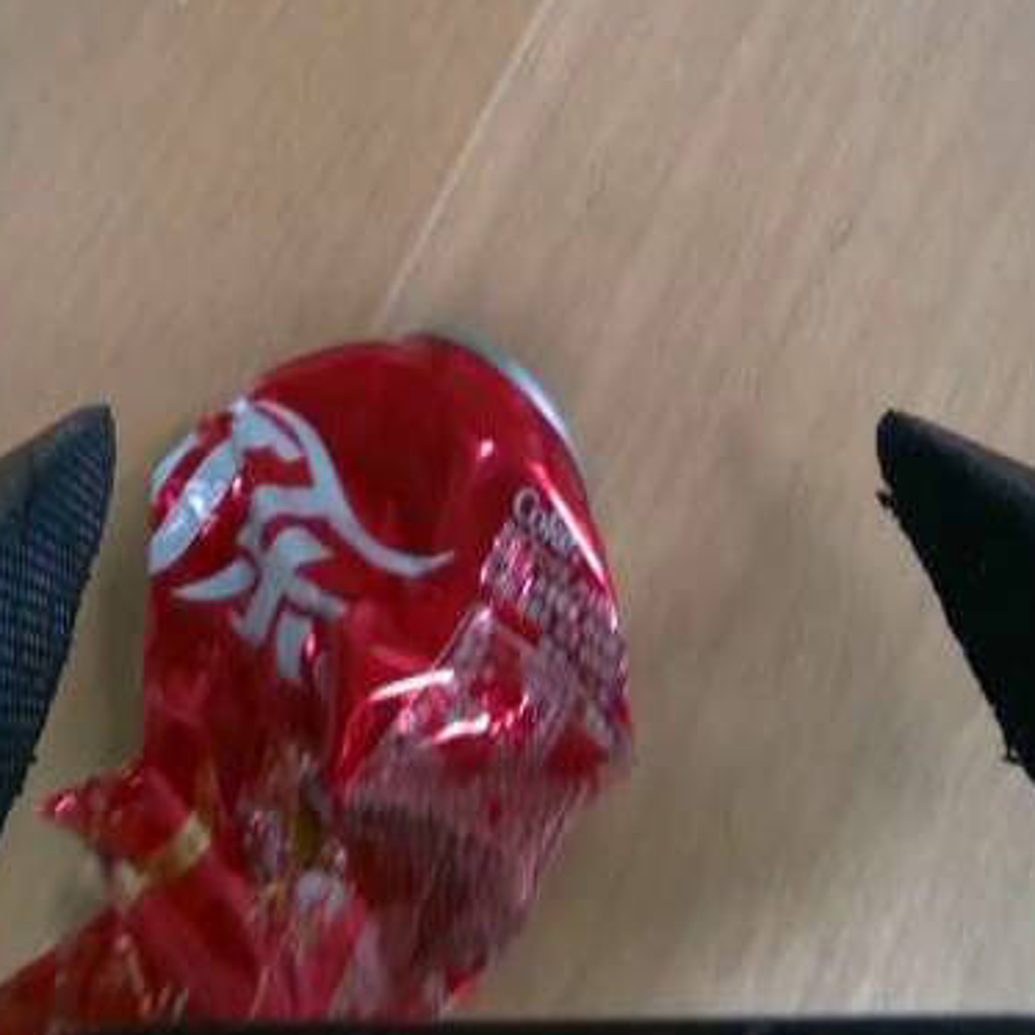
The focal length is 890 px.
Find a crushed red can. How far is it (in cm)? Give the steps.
Location: (386, 665)
Endpoints: (144, 686), (565, 824)
Size in pixels = √((565 − 144)² + (824 − 686)²) = 443 px
True size ≈ 7.4 cm
Distance = focal length × true size / size in pixels = 890 × 7.4 / 443 = 14.9 cm
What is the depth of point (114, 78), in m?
0.238
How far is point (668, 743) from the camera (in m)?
0.170
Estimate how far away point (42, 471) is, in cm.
10.0
